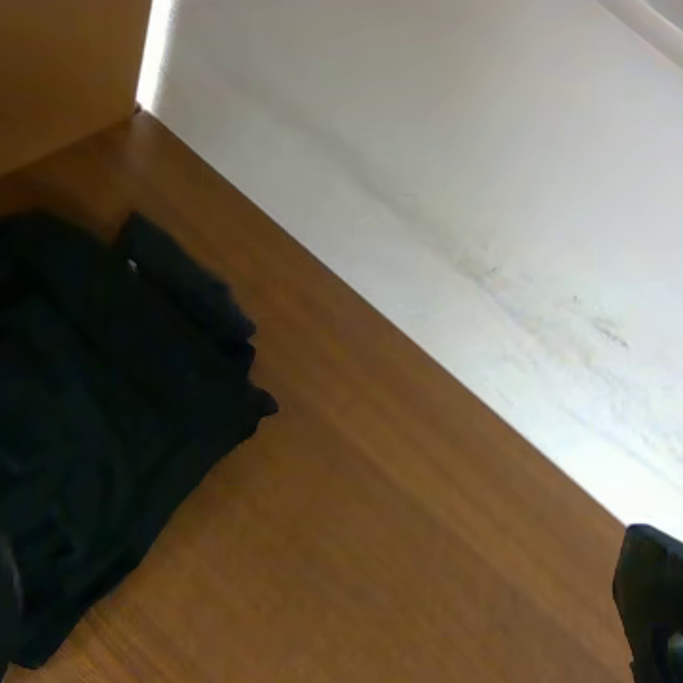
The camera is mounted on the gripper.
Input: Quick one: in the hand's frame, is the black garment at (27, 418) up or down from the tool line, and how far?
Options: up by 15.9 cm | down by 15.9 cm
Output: down by 15.9 cm
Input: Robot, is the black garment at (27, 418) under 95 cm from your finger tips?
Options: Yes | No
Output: Yes
